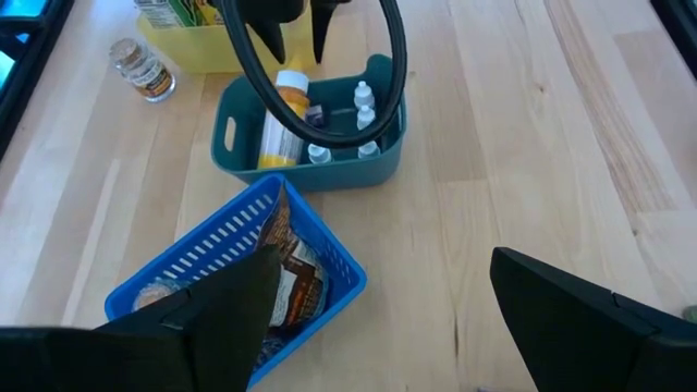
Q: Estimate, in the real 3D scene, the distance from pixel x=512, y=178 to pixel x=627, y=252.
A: about 0.096 m
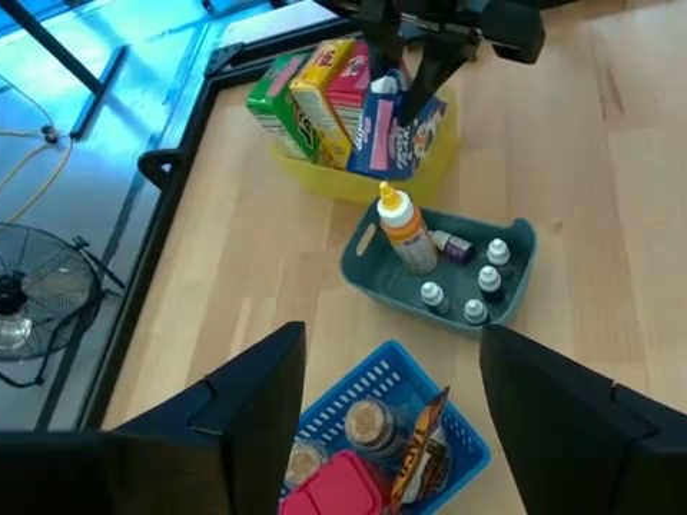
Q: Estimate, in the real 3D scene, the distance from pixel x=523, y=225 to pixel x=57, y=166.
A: about 2.932 m
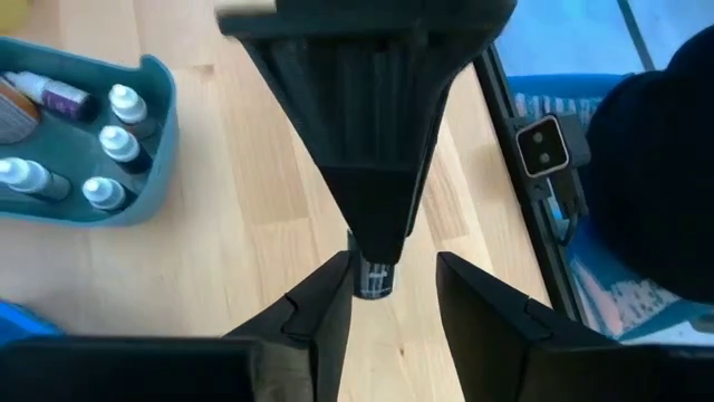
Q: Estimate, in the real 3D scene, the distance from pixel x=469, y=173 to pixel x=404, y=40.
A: about 0.276 m
